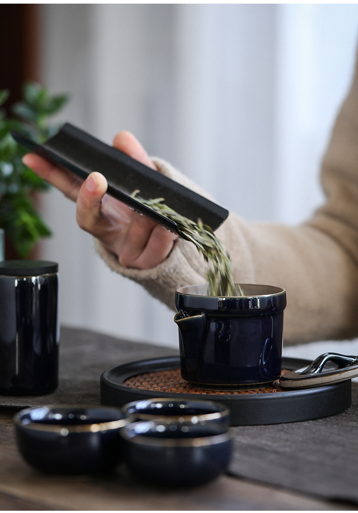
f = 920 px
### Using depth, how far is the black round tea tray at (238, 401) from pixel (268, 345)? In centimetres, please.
about 5.8 centimetres

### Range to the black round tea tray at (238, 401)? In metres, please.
about 0.654 metres

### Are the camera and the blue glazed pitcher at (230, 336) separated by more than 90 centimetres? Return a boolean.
false

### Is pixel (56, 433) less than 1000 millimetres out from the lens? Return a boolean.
true

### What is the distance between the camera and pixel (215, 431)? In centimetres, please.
about 55.7 centimetres

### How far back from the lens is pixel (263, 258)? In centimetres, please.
about 99.4 centimetres

